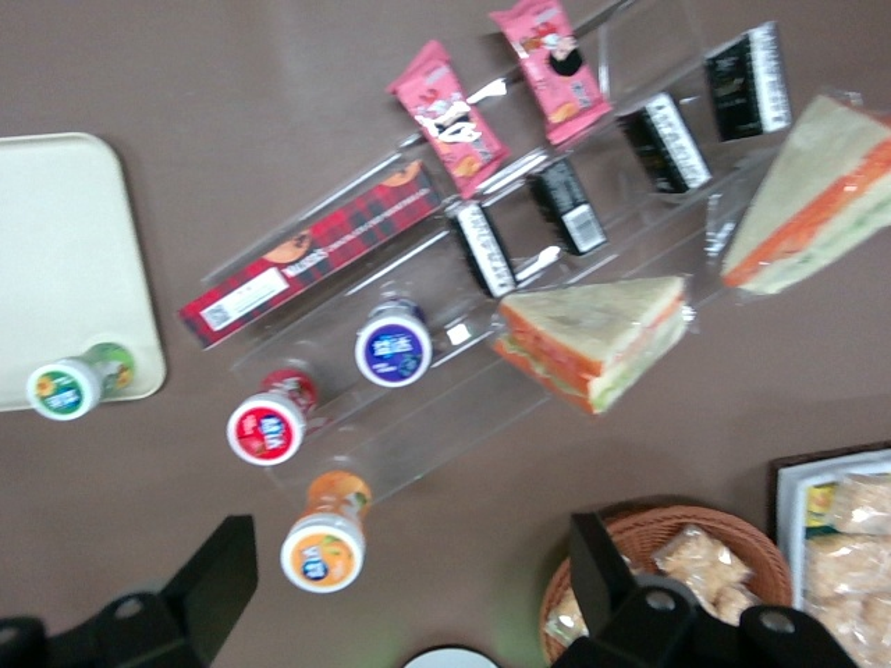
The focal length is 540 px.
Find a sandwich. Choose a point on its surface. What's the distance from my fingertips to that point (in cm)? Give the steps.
Where the fingertips would meet: at (418, 519), depth: about 15.5 cm
Sandwich: at (586, 340), depth: about 33.0 cm
Ahead = object depth - fingertip depth = 33.0 - 15.5 = 17.5 cm
Right of the fingertips: about 9.3 cm
Down from the fingertips: about -5.0 cm
Distance = sqrt(ahead^2 + right^2 + down^2) = sqrt(17.5^2 + 9.3^2 + (-5.0)^2) = 20.4 cm
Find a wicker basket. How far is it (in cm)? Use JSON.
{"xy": [642, 532], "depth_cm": 60.8}
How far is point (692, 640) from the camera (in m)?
0.088
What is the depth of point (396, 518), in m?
0.624
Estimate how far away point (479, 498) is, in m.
0.623
